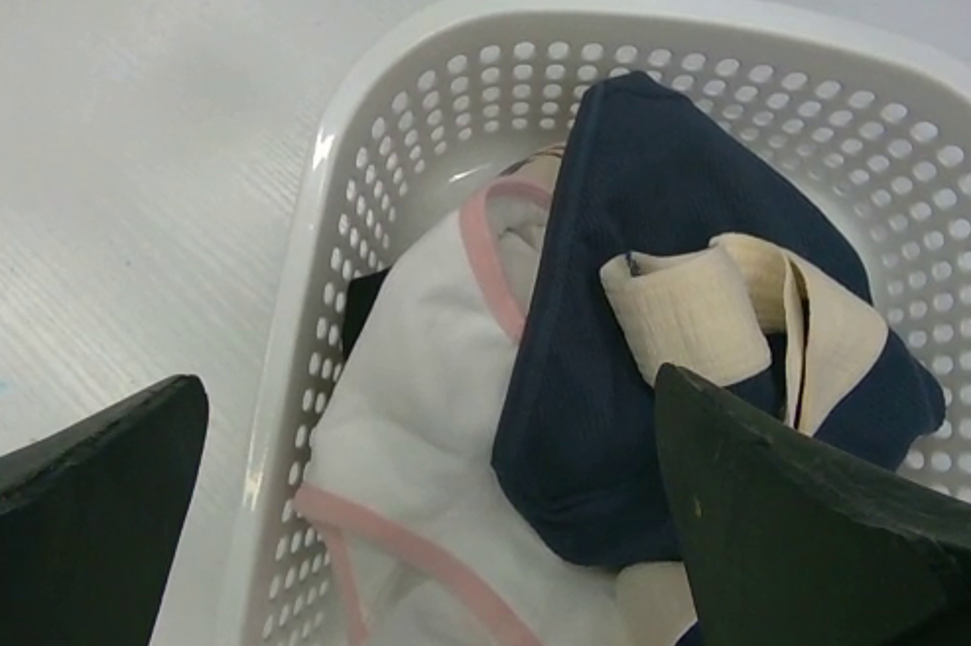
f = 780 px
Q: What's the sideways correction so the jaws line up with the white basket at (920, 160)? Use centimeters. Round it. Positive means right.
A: 17
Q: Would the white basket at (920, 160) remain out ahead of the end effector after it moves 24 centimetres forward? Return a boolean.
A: false
